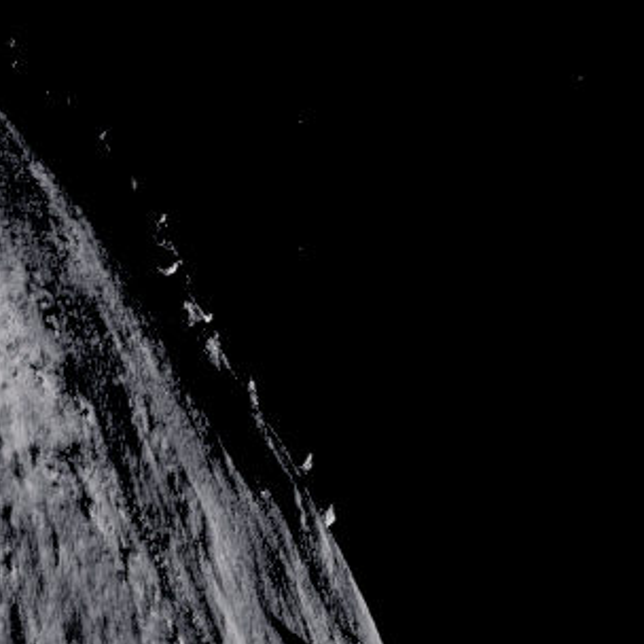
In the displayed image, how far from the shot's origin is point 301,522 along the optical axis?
63.7 meters

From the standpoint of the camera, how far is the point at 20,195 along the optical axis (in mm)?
35046

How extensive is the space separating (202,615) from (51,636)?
1470 cm

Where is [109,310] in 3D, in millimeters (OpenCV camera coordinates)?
(-13513, -752, 41037)

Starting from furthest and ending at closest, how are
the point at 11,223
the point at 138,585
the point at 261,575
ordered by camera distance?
the point at 261,575 → the point at 11,223 → the point at 138,585

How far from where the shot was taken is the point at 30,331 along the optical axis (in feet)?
77.4

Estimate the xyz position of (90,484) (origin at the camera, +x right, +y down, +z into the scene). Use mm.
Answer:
(-7094, 4818, 20218)

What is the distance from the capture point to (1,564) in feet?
36.8

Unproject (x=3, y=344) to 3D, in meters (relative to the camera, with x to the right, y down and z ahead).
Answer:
(-9.64, 0.70, 19.19)

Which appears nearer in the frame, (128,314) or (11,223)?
(11,223)

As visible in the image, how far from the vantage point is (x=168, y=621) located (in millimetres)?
20144

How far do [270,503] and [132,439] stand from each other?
30696 millimetres

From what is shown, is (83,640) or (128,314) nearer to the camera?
(83,640)

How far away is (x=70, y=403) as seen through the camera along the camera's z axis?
23.5 meters

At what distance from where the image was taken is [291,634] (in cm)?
4089

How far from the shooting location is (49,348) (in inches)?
979

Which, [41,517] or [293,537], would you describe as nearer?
[41,517]

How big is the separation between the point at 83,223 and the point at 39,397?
35177mm

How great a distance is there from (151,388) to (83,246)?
40.7ft

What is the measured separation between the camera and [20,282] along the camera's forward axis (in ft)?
84.9

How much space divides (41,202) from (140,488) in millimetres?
21418

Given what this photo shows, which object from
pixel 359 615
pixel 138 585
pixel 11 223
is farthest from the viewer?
pixel 359 615

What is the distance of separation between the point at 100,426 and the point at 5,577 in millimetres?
15277
